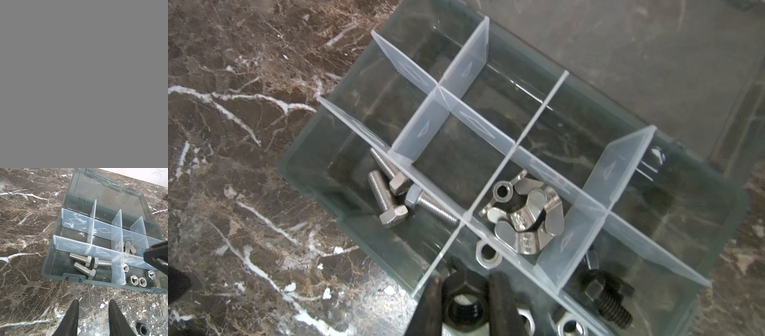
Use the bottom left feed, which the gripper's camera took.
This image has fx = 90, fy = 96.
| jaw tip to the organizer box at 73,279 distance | 8 cm |
